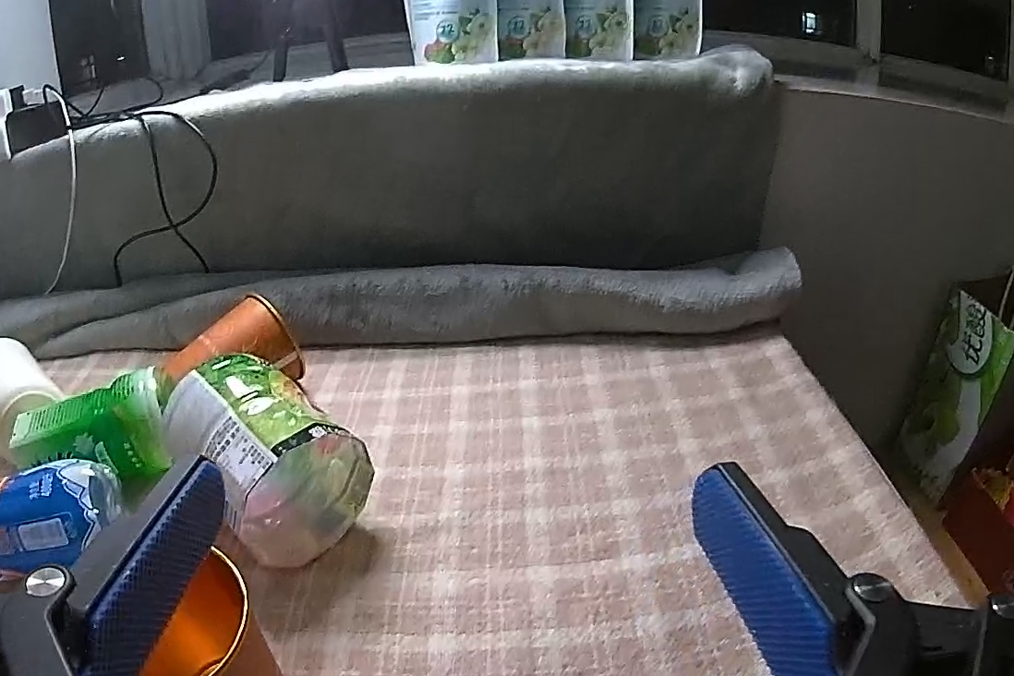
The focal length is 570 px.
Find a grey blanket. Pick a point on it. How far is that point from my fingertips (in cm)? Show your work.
Where the fingertips would meet: at (458, 459), depth ≈ 12.9 cm
Grey blanket: at (448, 304), depth ≈ 42.8 cm
Forward = object depth − fingertip depth = 42.8 − 12.9 = 29.9 cm
Right of the fingertips ≈ -0.5 cm
Down from the fingertips ≈ -3.5 cm
Total distance = √(forward² + right² + down²) = √(29.9² + (-0.5)² + (-3.5)²) = 30.1 cm
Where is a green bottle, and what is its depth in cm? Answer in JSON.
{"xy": [114, 425], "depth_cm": 29.1}
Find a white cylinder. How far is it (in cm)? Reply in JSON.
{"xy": [6, 382], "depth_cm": 30.5}
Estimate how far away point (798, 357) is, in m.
0.365
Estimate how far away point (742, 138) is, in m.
0.399
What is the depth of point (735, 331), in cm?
41.0
